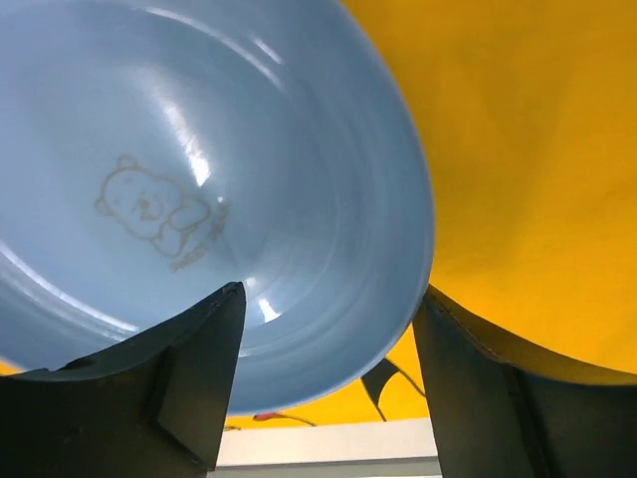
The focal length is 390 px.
Given the surface at <364, 299> and the surface at <232, 314>, return the one closer to the camera. Tell me briefly.
Answer:
Should be the surface at <232, 314>.
Would you say the surface at <406, 36> or the surface at <21, 164> is farther from the camera? Answer in a sentence.
Answer:
The farther one is the surface at <21, 164>.
Is the surface at <255, 302> nearer to the point the photo was taken from than the surface at <25, 103>?
Answer:
No
Depth of the surface at <337, 232> from the viewer? Tell me briefly.
Answer:
Approximately 5.7 in.
how far the surface at <255, 302> from the surface at <406, 36>
Tell me briefly.
Answer:
About 4.6 in, straight-line.
